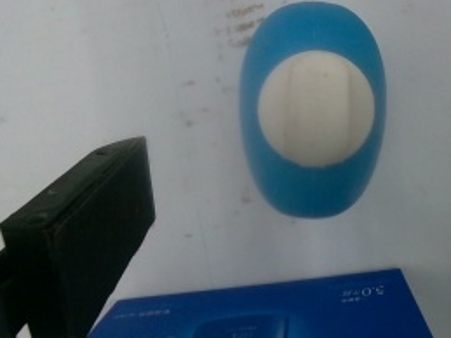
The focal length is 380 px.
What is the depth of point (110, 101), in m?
0.307
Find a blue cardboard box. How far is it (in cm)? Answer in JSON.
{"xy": [359, 305], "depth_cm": 27.8}
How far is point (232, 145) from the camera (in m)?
0.307
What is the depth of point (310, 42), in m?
0.118
